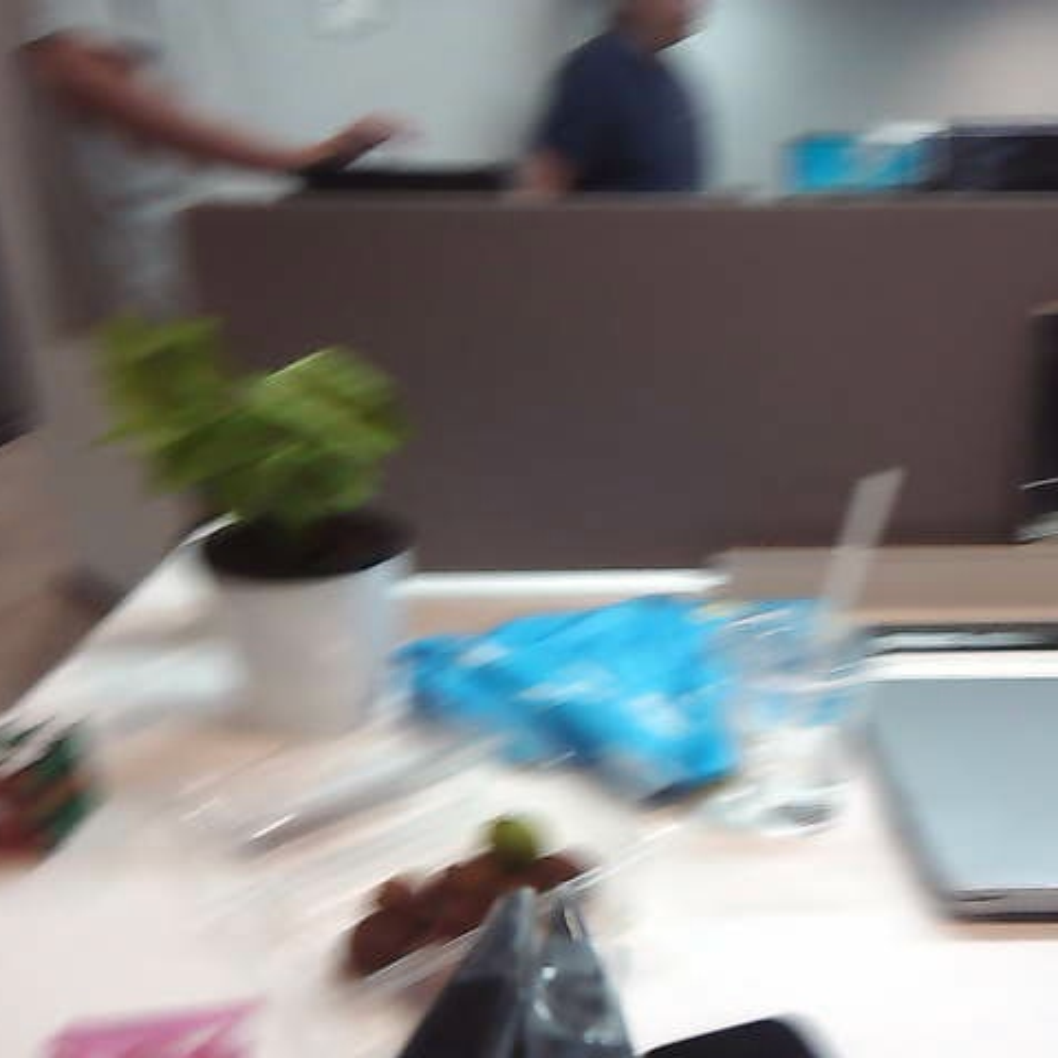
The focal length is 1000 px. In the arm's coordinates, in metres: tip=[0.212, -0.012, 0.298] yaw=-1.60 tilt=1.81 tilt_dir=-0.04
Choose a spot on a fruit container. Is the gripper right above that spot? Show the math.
Fruit container: at (457, 904)
Spot straight below the gripper: below the image
Error right in the image ~ -0.078 m
Error up in the image ~ 0.325 m
Image right, in the arm's axes = (cos(yaw), sin(yaw)) = (cos(-1.60), sin(-1.60)) = (-0.029, -1.000)
Image up, in the arm's axes = (-sin(yaw), cos(yaw)) = (1.000, -0.029)
Move = error right * image right + error up * image up = -0.078 * (-0.029, -1.000) + 0.325 * (1.000, -0.029) = (0.327, 0.069) m
New position = tip + move = (0.212, -0.012) + (0.327, 0.069) = (0.539, 0.057) m
Length of the move = sqrt(0.327**2 + 0.069**2) = 0.334 m
Lined up (within 0.02 m)? 0.334 >= 0.02, so no
